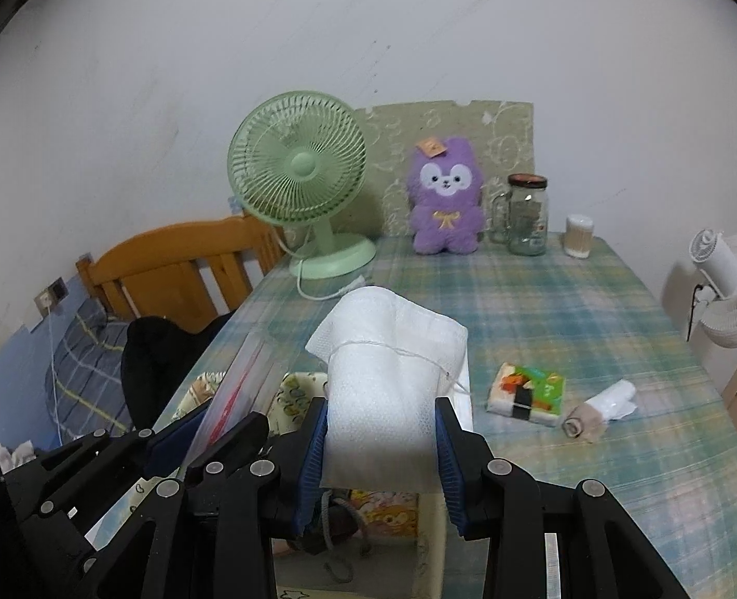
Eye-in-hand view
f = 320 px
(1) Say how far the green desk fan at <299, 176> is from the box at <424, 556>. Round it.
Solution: ~45 centimeters
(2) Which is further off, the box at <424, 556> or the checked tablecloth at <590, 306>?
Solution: The checked tablecloth
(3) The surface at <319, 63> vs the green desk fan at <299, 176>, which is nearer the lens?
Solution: The green desk fan at <299, 176>
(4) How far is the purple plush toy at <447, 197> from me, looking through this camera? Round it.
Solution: ~53 centimeters
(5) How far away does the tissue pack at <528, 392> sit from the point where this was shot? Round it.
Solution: ~26 centimeters
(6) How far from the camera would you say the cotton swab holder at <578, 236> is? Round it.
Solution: ~48 centimeters
